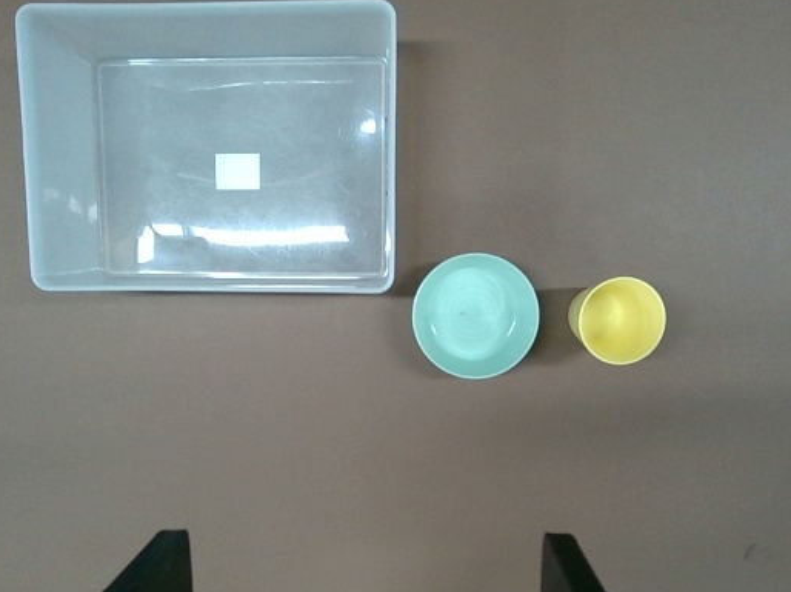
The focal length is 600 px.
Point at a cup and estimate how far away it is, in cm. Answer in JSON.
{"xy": [619, 314], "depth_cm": 58.5}
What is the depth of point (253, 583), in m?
0.653
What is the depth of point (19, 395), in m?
0.636
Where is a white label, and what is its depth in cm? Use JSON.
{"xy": [236, 168], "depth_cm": 60.1}
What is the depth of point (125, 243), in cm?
61.3
